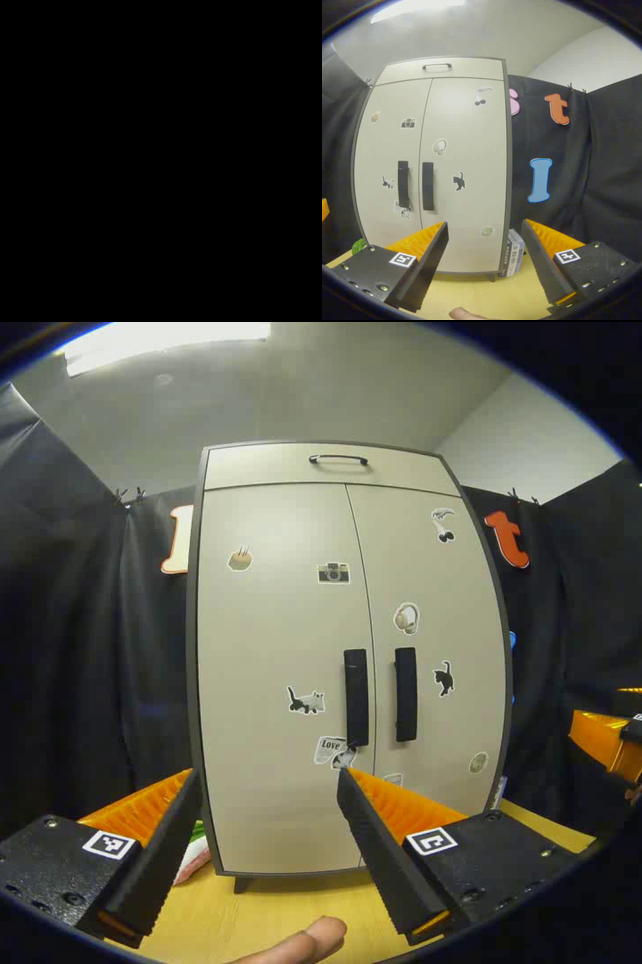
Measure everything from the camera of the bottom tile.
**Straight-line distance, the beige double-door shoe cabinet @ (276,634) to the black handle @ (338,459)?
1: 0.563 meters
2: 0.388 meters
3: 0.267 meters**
2

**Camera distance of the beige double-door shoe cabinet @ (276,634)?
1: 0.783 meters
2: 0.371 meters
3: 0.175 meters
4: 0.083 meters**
2

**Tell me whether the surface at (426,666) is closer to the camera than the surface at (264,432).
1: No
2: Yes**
2

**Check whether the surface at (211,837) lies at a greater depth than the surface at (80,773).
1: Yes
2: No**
2

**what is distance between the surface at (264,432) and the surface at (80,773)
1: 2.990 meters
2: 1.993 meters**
2

